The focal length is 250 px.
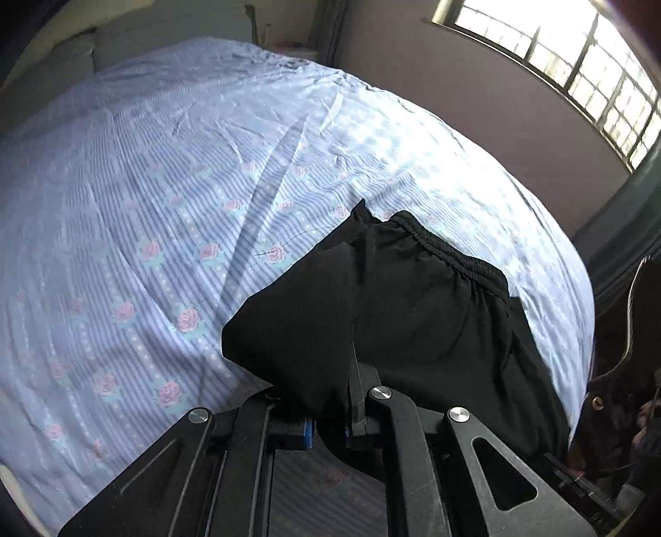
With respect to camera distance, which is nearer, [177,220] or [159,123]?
[177,220]

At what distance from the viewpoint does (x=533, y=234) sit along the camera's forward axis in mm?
403

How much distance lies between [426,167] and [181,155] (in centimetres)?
40.3

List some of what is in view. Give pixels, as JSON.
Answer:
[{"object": "black pants", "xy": [413, 314]}, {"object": "dark chair", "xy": [636, 331]}, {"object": "window", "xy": [587, 70]}]

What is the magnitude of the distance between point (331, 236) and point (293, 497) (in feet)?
0.786

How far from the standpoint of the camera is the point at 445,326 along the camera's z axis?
20.2 centimetres

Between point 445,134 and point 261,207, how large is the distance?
22.10 inches

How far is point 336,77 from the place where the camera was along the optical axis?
2.139ft

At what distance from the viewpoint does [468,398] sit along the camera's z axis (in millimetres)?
177

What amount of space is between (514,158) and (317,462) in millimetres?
1590

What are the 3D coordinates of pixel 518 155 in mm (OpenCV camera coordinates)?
(1051, -705, 986)

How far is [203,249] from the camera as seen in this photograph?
22.8cm

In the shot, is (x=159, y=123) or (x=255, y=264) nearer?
(x=255, y=264)

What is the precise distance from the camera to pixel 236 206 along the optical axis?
0.263m

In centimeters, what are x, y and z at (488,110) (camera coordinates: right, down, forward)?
(88.5, -95.2, 95.3)

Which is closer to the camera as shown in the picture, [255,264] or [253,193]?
[255,264]

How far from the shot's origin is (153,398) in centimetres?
15.3

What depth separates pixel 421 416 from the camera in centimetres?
6.9
